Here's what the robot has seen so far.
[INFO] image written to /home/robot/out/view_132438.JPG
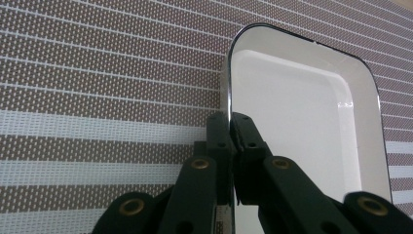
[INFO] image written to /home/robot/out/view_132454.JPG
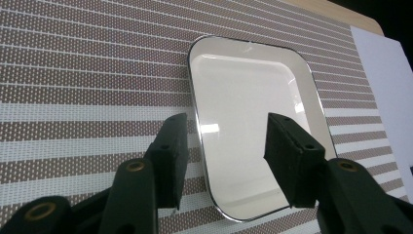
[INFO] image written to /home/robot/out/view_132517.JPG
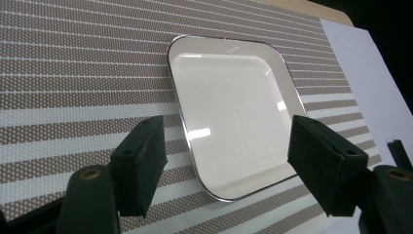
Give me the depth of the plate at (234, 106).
The camera is 21.6 cm from the plate at (234, 106).
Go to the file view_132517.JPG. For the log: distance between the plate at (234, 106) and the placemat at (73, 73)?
The distance is about 14.3 cm.
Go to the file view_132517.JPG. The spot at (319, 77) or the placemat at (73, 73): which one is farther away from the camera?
The spot at (319, 77) is farther.
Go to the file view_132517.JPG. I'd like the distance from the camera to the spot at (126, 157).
Looks like 6.7 cm.
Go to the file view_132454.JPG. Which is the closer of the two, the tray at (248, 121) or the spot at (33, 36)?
the spot at (33, 36)
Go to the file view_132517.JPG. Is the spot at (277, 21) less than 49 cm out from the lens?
Yes
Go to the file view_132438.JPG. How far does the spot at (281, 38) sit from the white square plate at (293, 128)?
I'd say 6.5 cm.
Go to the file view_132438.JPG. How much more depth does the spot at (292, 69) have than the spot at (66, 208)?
6.6 cm.
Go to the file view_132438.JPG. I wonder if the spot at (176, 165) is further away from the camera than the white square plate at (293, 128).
No
